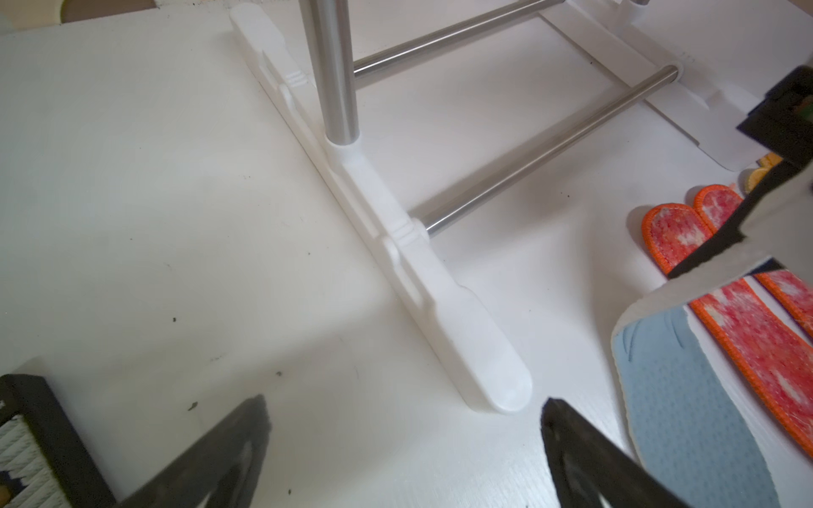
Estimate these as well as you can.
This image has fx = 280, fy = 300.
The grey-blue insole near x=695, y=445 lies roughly 0.230m from the fingertips.
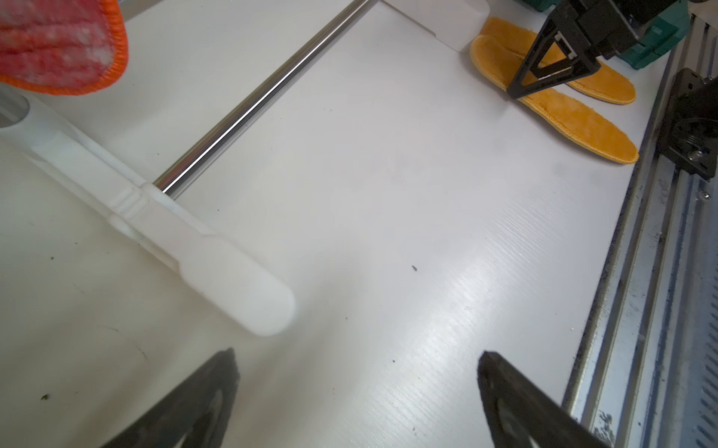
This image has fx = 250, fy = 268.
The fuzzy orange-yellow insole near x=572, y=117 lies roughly 0.378m from the fingertips.
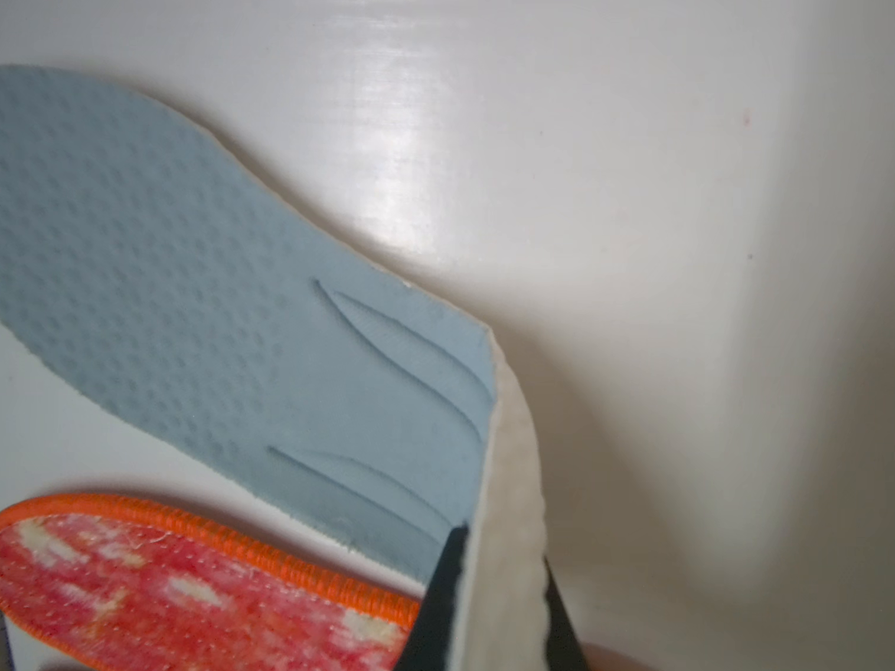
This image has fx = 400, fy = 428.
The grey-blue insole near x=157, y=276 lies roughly 0.107m from the fingertips.
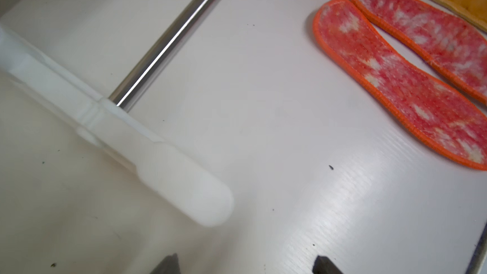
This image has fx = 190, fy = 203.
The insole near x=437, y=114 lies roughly 0.245m from the fingertips.
